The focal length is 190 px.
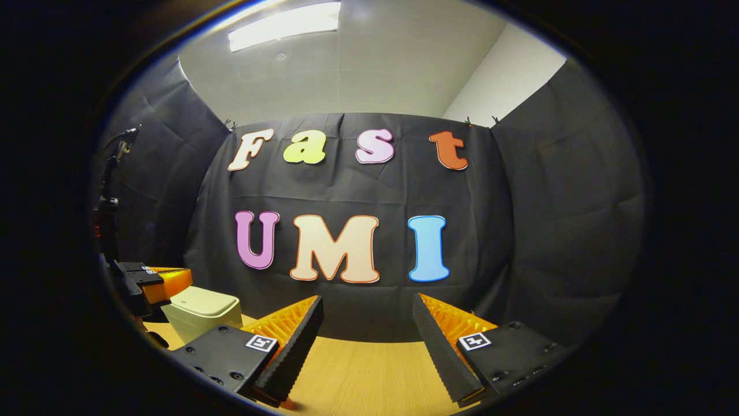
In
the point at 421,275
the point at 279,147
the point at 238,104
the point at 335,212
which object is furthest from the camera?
the point at 238,104

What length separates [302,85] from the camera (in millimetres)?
1612

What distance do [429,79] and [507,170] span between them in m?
1.688

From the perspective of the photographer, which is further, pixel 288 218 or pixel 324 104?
pixel 324 104

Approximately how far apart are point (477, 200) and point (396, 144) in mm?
517

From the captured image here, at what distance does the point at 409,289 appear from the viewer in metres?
0.660

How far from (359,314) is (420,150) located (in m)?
0.912

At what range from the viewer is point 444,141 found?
0.895 m

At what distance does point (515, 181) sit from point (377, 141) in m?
0.800

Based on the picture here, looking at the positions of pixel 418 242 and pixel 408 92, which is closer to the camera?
pixel 418 242

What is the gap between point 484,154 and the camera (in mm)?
867

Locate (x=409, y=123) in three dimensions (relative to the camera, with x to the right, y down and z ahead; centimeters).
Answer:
(23.6, -60.3, 95.9)

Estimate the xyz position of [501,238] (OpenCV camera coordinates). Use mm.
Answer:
(634, 139, 712)

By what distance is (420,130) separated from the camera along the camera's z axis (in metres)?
0.937

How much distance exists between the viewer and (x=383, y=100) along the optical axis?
2005 mm

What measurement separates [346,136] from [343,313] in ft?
3.229

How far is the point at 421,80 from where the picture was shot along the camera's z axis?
1590mm

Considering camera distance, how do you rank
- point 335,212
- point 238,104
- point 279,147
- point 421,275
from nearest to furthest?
point 421,275
point 335,212
point 279,147
point 238,104

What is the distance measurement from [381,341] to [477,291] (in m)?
0.488

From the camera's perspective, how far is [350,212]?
30.30 inches

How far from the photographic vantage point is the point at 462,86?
156.1 cm

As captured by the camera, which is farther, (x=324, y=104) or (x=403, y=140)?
(x=324, y=104)

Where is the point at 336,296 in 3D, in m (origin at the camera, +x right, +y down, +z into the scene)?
(-0.130, 0.380, 0.660)
